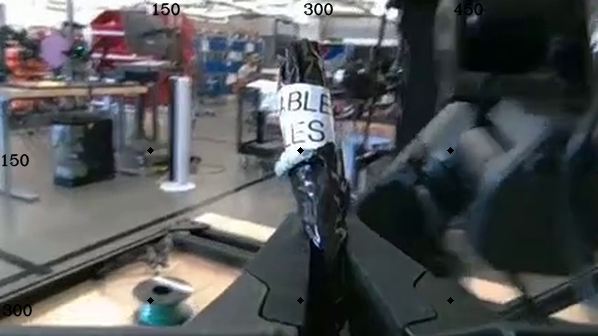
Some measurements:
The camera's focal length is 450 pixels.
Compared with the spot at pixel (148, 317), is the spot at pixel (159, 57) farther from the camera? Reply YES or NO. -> YES
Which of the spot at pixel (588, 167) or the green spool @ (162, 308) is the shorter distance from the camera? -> I'd say the spot at pixel (588, 167).
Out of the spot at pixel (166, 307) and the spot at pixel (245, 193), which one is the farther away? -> It would be the spot at pixel (245, 193).
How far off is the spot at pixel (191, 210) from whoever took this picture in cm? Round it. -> It's 303cm away.
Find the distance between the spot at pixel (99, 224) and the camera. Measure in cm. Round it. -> The depth is 269cm.
